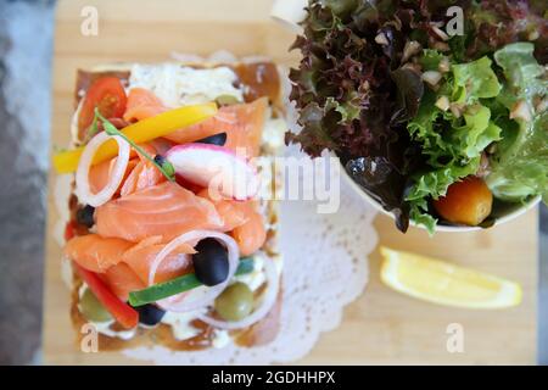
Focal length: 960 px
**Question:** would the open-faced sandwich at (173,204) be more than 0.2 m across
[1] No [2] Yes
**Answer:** 1

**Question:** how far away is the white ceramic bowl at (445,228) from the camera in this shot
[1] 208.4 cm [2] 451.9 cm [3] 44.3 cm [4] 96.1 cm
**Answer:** 3

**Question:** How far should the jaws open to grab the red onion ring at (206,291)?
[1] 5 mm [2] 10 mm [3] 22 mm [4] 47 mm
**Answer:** 4

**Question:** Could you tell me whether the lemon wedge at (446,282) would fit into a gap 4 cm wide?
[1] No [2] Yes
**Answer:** 2

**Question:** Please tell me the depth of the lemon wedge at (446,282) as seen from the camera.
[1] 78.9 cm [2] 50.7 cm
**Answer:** 2

